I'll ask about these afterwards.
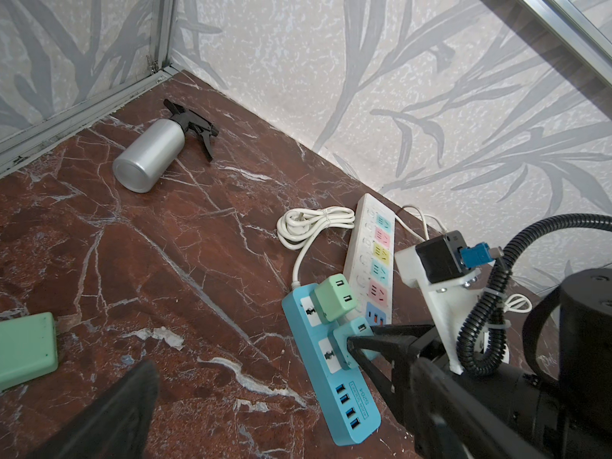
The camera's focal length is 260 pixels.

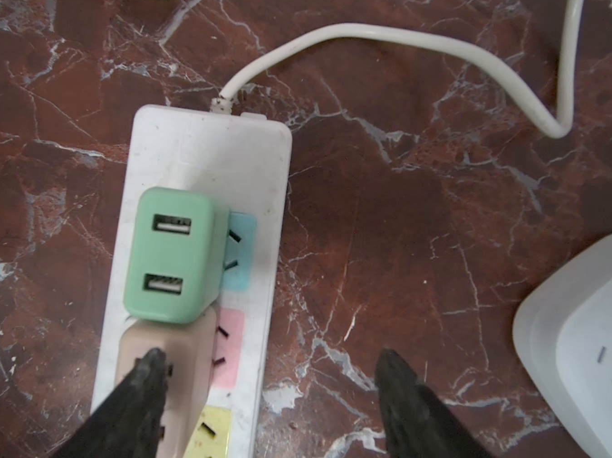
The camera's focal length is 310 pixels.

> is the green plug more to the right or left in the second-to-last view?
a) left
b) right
a)
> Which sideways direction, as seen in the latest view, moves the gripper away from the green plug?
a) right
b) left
a)
